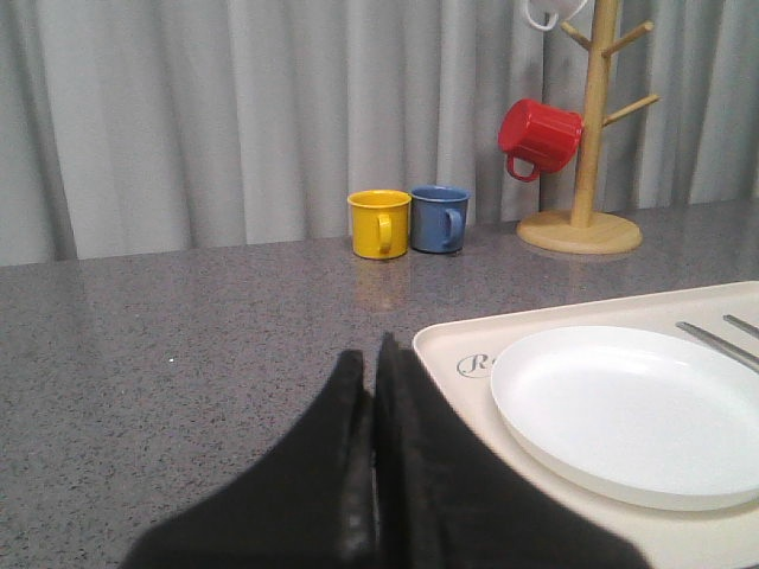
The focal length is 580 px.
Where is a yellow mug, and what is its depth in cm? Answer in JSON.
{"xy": [381, 210], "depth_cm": 66.4}
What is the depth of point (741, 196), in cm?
91.1
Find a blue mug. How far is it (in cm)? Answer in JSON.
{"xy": [439, 206], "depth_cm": 68.5}
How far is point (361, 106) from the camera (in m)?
0.732
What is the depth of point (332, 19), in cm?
70.4
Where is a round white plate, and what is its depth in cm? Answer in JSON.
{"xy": [644, 417], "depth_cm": 39.1}
